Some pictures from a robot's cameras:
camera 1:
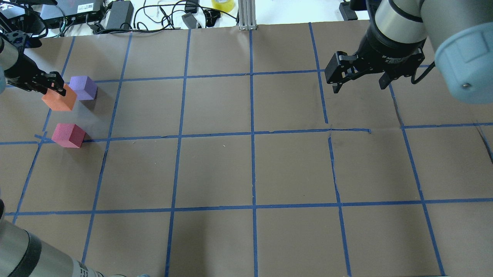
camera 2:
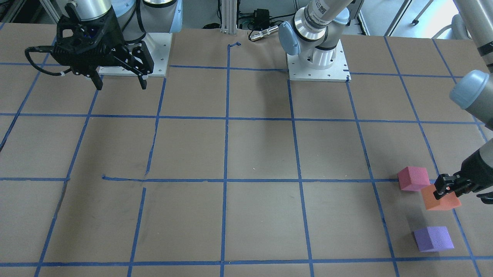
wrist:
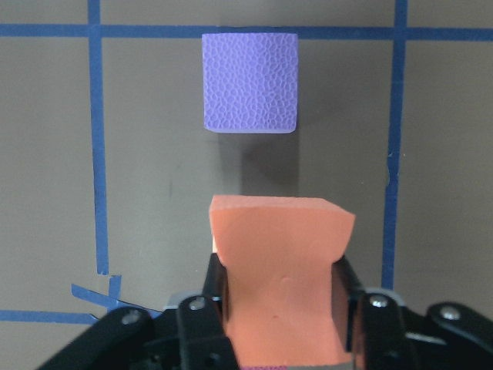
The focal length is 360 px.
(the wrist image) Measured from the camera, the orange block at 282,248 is 14.2 cm away.
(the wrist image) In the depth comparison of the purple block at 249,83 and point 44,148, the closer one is the purple block at 249,83.
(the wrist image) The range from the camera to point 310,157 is 28.2 cm.
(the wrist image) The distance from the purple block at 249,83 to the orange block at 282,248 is 11.9 cm.
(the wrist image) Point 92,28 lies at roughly 27.9 cm from the camera.
